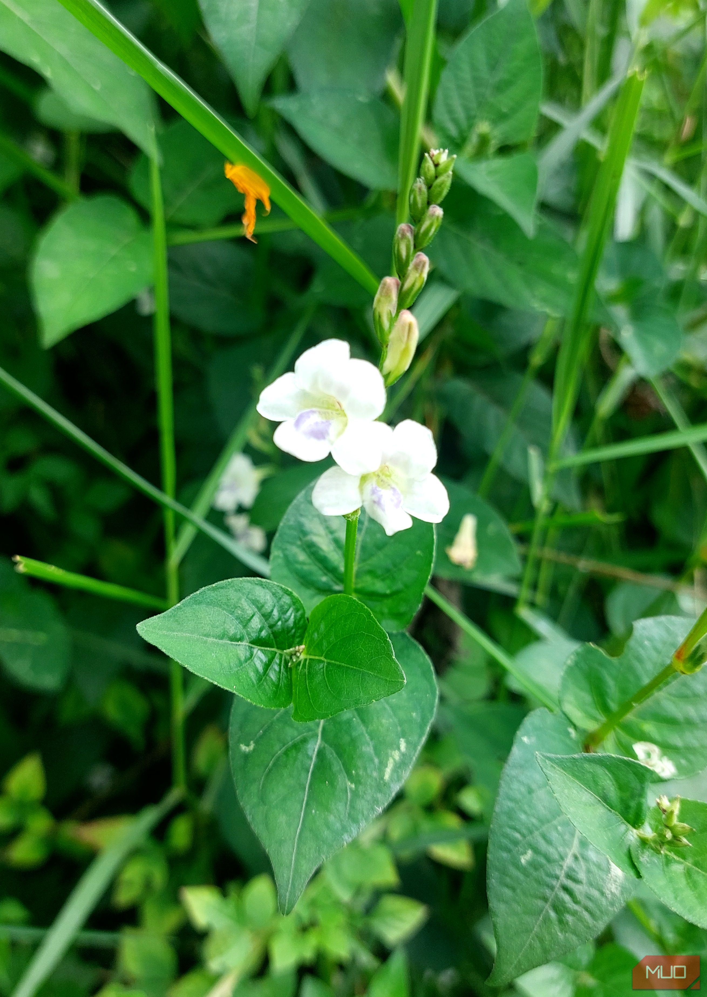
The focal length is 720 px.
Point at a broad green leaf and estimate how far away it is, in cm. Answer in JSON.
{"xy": [326, 771], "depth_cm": 15.5}
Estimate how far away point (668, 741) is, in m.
0.181
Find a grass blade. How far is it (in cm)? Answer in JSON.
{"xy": [86, 584], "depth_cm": 20.7}
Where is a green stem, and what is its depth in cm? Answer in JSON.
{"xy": [165, 448], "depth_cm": 23.0}
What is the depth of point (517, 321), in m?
0.295
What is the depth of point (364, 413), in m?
0.139
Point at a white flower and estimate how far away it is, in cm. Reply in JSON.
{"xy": [390, 483], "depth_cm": 14.7}
